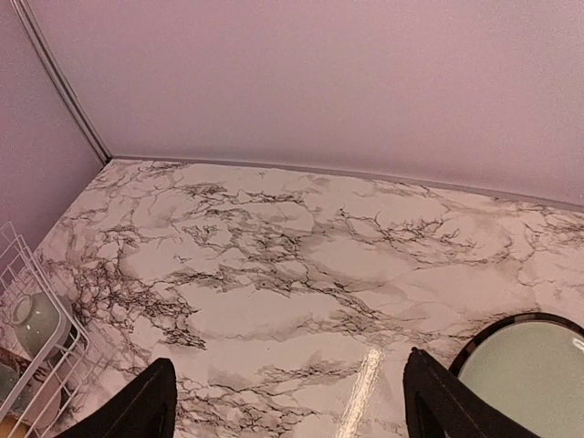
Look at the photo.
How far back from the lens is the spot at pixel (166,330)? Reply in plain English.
0.375 meters from the camera.
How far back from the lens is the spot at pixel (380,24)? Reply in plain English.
0.317 meters from the camera.
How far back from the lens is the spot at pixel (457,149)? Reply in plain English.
0.398 meters from the camera.
